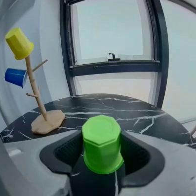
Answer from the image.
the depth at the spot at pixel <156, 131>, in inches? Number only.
7.3
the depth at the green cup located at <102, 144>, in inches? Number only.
3.3
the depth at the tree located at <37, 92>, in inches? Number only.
9.5
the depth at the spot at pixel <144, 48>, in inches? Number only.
21.9
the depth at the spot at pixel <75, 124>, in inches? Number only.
10.7
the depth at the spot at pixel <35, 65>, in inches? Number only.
16.5
